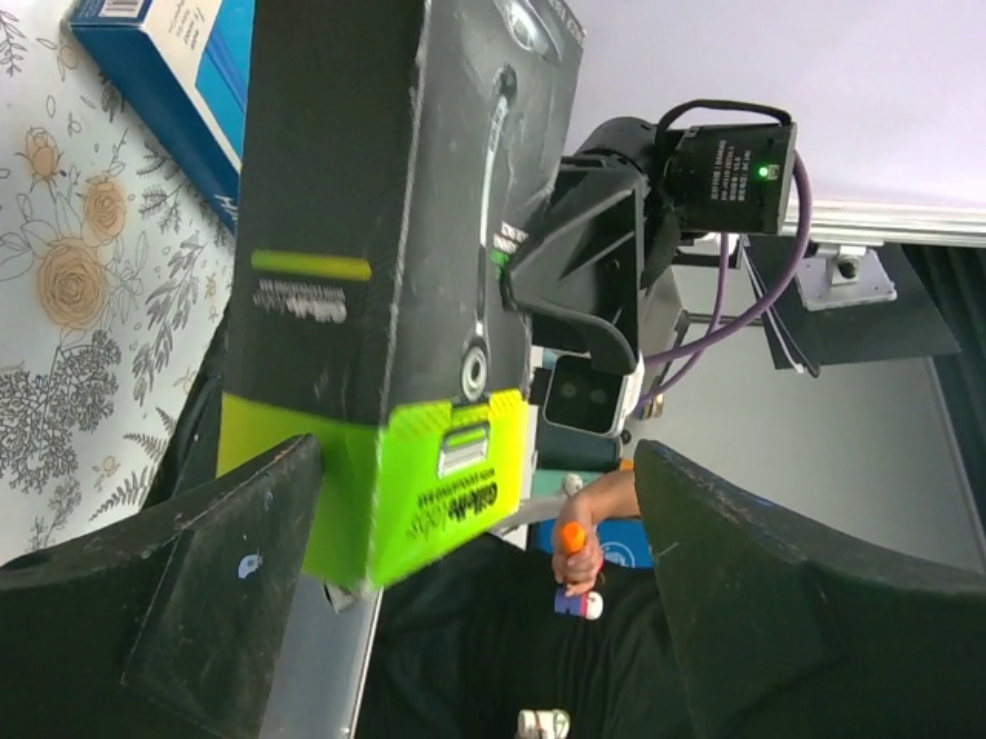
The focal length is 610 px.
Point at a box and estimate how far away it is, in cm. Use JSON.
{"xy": [409, 122], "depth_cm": 14.0}
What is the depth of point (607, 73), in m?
0.730
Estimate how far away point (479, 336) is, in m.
0.188
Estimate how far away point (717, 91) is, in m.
0.746
